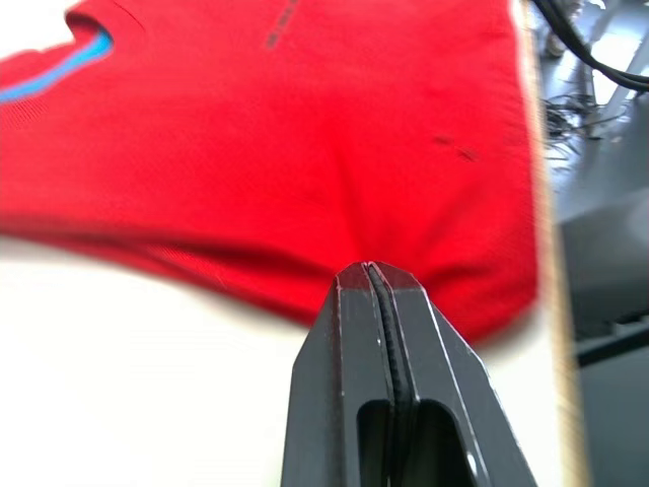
How far from the camera would you say pixel <283, 171> is in cm? Leave out the unit.

11.9

Compare the depth of pixel <397, 287> and pixel <132, 292>. Which is farther?

pixel <132, 292>

How much distance separates the camera from pixel <227, 267> in cm? Leave out the unit.

10.3

Camera distance of pixel <135, 284> in cm? Leave out the unit.

10.9

distance camera pixel <507, 362>
Answer in cm. Leave out the unit.

9.6

